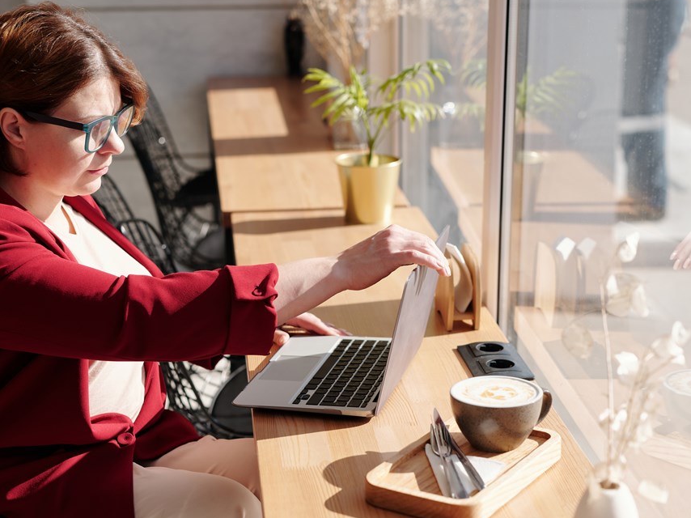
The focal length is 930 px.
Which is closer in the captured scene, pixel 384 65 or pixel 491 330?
pixel 491 330

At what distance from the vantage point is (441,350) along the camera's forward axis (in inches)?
67.9

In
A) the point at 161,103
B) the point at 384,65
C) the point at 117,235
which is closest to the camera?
the point at 117,235

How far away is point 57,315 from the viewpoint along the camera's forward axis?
129cm

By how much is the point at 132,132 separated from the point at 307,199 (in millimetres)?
1030

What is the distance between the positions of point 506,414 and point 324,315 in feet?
2.43

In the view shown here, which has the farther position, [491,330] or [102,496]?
[491,330]

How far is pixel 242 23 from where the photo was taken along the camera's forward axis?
4.75 metres

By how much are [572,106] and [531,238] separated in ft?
1.08

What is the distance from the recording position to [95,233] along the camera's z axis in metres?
1.74

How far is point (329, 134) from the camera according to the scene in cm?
356

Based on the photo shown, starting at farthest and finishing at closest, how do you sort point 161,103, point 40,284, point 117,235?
1. point 161,103
2. point 117,235
3. point 40,284

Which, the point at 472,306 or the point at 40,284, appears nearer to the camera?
the point at 40,284

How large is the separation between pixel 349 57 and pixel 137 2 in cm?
182

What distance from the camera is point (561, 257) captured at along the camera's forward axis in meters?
1.65

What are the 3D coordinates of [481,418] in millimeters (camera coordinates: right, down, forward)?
(183, 215, 1253)

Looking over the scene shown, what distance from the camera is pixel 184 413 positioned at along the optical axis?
80.9 inches

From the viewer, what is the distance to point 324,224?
2.49m

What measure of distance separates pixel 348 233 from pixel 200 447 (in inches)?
35.0

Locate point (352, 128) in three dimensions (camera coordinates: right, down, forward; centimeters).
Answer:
(2, -46, 334)

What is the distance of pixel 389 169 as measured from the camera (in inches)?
93.7

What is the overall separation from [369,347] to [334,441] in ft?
1.18

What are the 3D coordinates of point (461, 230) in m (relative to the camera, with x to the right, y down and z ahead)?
(0.30, -0.07, 2.44)
